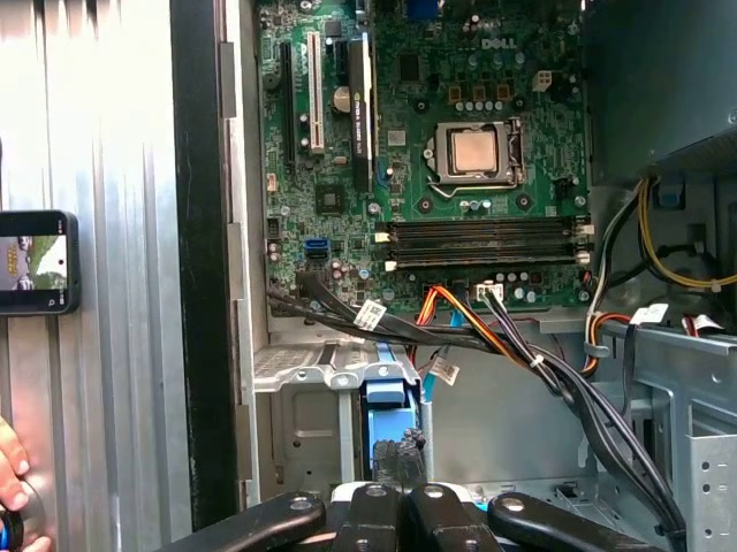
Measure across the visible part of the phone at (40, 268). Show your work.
Actual size ~ 7.8 cm
Endpoints: (40, 211), (40, 314)
Size in the image = 314 - 211 = 103 px
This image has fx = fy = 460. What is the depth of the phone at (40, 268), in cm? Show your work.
Distance from the camera = focal length * actual size / size in the image = 460 * 7.8 / 103 = 34.8 cm
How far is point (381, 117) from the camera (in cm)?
34.2
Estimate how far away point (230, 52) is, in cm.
18.7
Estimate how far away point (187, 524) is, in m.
0.35
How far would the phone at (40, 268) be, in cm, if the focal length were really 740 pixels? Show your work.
Distance from the camera = focal length * actual size / size in the image = 740 * 7.8 / 103 = 56.0 cm
